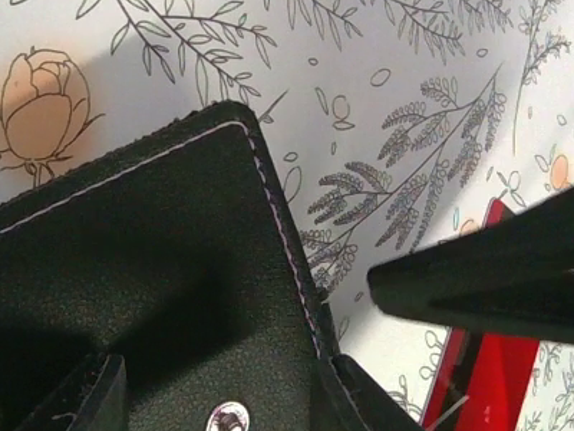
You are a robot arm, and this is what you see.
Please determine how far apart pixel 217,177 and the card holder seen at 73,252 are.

Approximately 26mm.

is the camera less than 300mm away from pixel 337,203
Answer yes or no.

Yes.

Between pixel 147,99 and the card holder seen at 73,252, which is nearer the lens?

The card holder seen at 73,252.

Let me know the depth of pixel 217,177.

Approximately 100mm.

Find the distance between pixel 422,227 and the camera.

Approximately 177mm.

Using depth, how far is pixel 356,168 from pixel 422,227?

Approximately 32mm.

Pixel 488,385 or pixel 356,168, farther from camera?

Pixel 488,385.

